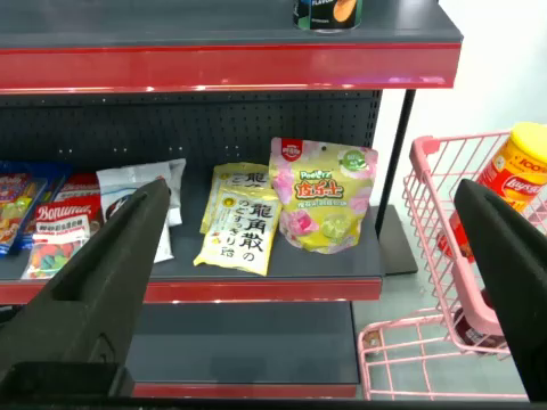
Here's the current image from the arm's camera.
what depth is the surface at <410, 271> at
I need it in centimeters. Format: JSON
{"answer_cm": 124.8}

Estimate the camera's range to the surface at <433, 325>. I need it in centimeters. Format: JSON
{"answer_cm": 104.3}

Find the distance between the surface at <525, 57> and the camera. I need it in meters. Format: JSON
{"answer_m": 2.258}

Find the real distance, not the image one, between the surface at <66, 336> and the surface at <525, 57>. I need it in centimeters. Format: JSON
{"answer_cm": 285.4}

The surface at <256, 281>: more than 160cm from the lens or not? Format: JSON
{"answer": false}

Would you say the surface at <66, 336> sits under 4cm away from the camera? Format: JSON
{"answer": false}

